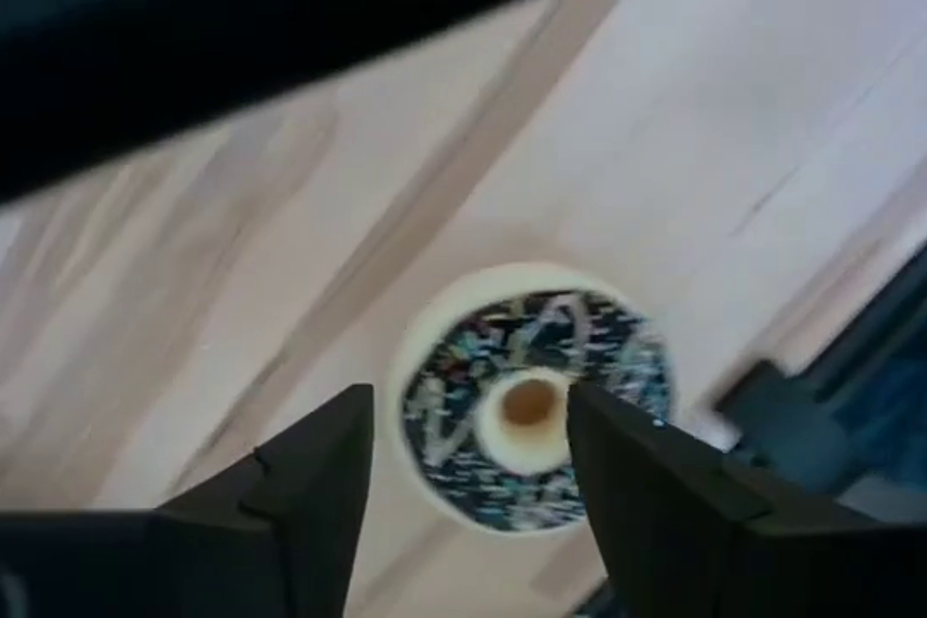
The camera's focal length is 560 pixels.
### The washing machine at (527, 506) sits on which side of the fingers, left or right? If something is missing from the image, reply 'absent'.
absent

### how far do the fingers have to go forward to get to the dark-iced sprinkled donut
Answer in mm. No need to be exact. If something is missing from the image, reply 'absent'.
About 39 mm

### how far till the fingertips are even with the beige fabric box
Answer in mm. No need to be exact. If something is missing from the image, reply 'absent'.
absent

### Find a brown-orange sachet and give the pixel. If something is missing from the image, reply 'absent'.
absent

